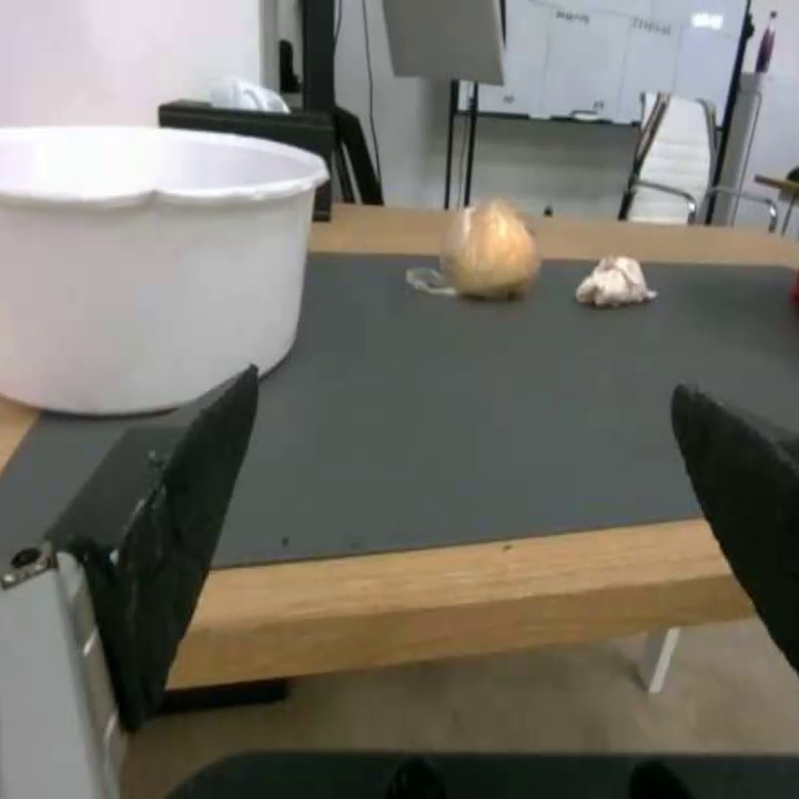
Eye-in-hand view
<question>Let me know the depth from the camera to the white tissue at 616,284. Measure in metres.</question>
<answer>0.511 metres.</answer>
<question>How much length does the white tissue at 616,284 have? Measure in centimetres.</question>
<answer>6.2 centimetres.</answer>
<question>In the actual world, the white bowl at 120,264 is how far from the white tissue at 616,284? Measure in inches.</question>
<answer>16.4 inches.</answer>
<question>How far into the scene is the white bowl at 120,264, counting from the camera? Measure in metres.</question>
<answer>0.266 metres.</answer>
